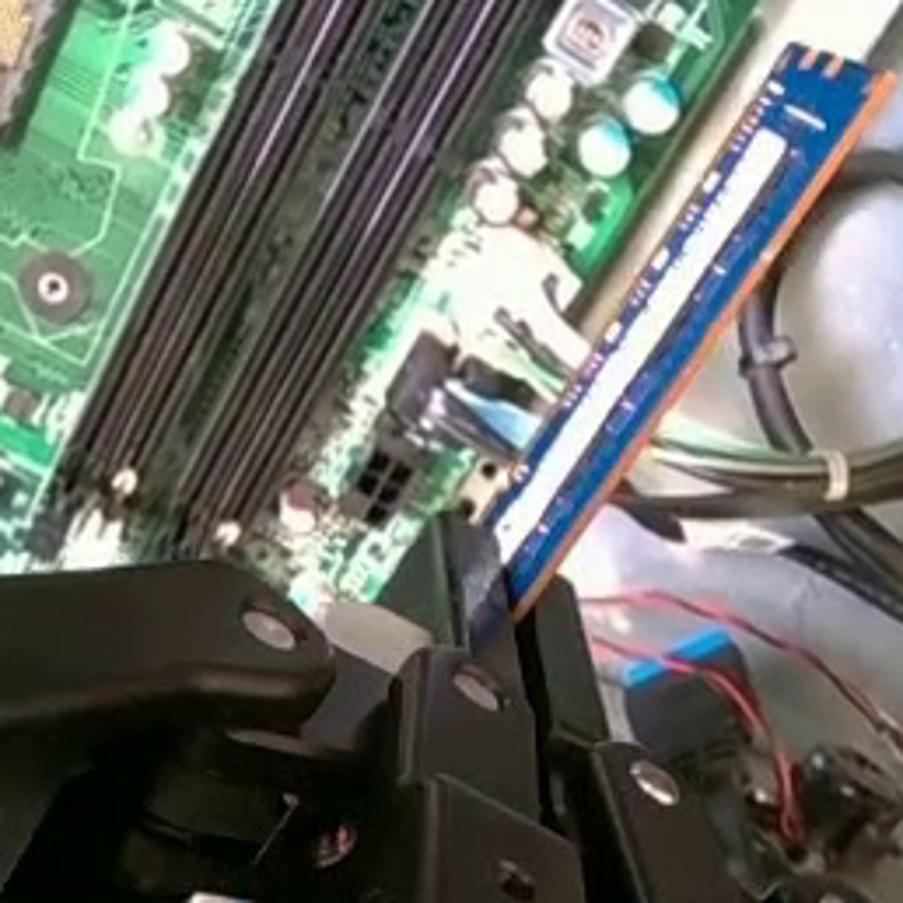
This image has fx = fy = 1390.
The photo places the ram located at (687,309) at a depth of 146 mm.
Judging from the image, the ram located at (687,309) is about 63 mm long.
